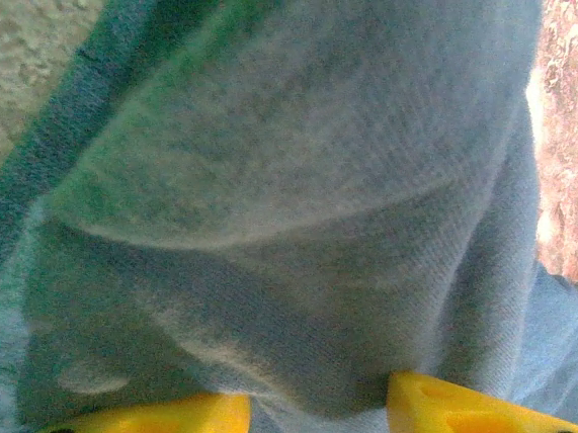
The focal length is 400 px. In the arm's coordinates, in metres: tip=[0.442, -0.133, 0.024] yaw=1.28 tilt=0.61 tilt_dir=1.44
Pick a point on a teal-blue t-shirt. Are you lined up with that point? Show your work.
Teal-blue t-shirt: pixel (301, 202)
Going straight down, the gripper lands at: (311, 392)
Offset right in the picture ≈ -0.001 m
Offset up in the picture ≈ 0.046 m
Picture right, in the arm's axes = (cos(yaw), sin(yaw)) = (cos(1.28), sin(1.28)) = (0.287, 0.958)
Picture up, in the arm's axes = (-sin(yaw), cos(yaw)) = (-0.958, 0.287)
Move = offset right × picture right + offset up × picture up = -0.001 × (0.287, 0.958) + 0.046 × (-0.958, 0.287) = (-0.044, 0.012) m
New position = tip + move = (0.442, -0.133) + (-0.044, 0.012) = (0.398, -0.121) m
Length of the move = √((-0.044)² + 0.012²) = 0.046 m
Lined up (within 0.02 m)? 0.046 ≥ 0.02, so no
